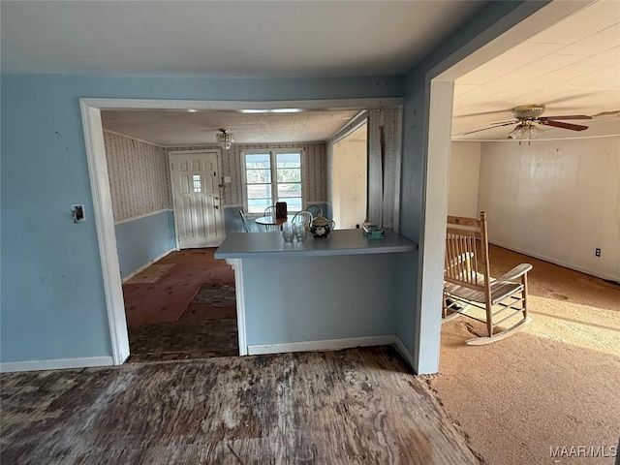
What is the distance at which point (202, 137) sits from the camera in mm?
4910

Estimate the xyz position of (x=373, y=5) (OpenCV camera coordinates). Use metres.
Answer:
(0.26, -0.92, 1.27)

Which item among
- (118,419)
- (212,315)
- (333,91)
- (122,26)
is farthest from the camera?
(212,315)

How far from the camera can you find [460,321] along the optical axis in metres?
2.99

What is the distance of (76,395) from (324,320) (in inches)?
69.0

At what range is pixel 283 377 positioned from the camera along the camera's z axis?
2.21 m

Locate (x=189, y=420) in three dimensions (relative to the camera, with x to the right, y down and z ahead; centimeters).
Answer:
(-70, 109, 183)

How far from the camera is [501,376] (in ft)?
7.11

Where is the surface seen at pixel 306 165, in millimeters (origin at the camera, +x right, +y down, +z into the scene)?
(-66, -1314, 6145)

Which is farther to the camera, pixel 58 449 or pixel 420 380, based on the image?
pixel 420 380

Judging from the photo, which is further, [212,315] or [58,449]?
[212,315]

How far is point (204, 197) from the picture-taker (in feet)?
20.2

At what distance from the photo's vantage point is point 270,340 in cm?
252

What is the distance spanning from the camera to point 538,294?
3566 millimetres

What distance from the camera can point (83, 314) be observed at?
7.57ft

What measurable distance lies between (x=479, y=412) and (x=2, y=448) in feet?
8.67

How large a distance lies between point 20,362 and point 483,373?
11.0 feet

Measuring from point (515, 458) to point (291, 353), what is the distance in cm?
152

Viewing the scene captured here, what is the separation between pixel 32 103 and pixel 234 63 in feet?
4.49

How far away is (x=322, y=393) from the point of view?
6.68 feet

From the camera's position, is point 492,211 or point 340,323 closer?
point 340,323

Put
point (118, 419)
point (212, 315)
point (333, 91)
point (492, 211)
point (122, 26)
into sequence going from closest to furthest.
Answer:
point (122, 26), point (118, 419), point (333, 91), point (212, 315), point (492, 211)

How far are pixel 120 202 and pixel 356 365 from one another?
3.88 metres
